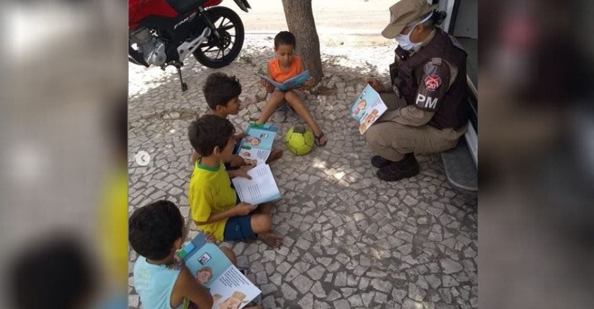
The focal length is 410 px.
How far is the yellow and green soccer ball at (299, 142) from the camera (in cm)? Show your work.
Edge pixels: (299, 125), (299, 155)
Physical span ≈ 26.7 cm
Span in the image = 155 − 125 = 30 px
Depth = focal length × physical span ÷ span in the image = 410 × 26.7 ÷ 30 = 364.9 cm
